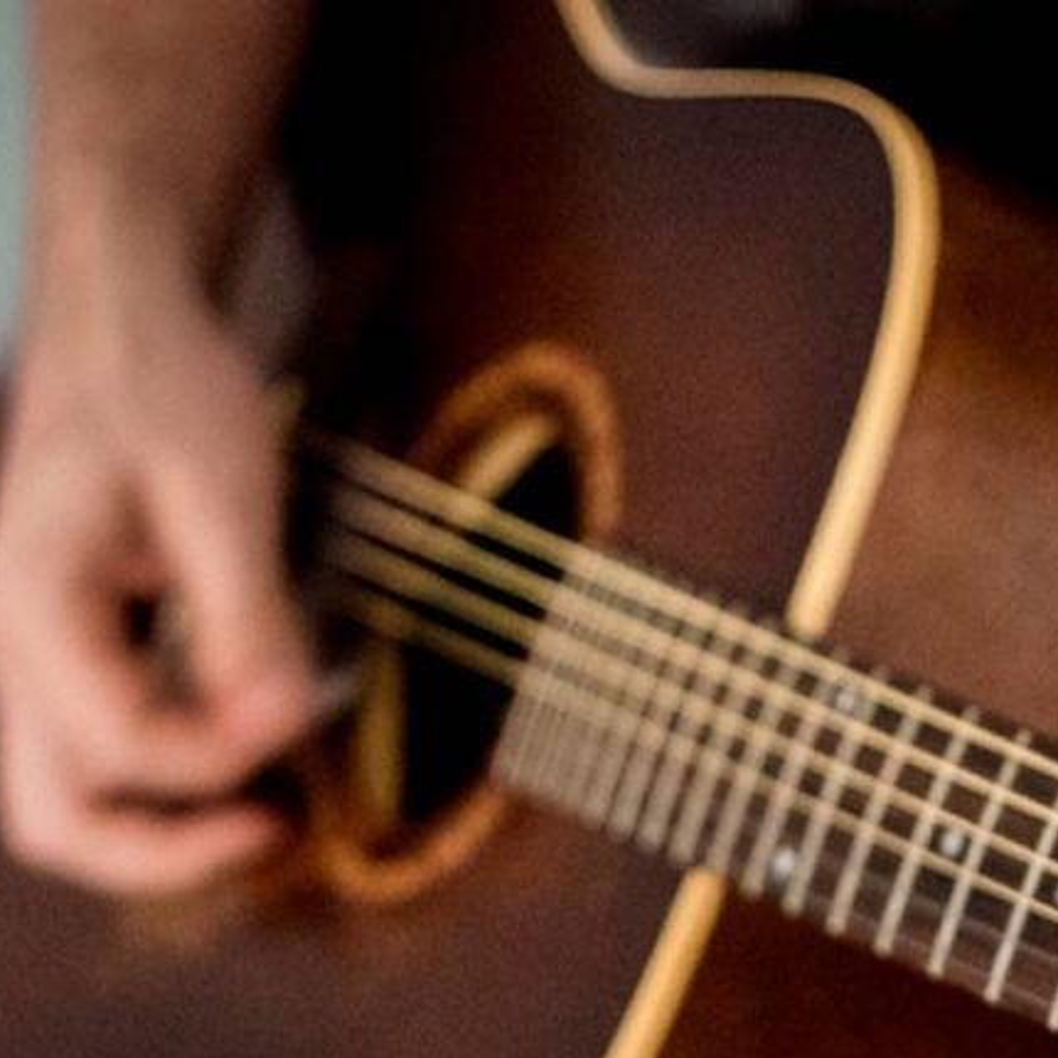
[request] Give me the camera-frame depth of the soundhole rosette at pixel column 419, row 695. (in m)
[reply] 0.755 m
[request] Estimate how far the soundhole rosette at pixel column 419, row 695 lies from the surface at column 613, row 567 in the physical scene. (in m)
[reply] 0.093 m
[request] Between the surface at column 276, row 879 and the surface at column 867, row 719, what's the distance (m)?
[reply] 0.218 m
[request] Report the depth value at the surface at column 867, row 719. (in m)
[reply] 0.593 m
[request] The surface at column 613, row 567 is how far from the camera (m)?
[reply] 0.678 m
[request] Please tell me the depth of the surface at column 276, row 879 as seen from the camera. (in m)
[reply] 0.765 m
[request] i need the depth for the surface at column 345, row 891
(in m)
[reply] 0.745 m
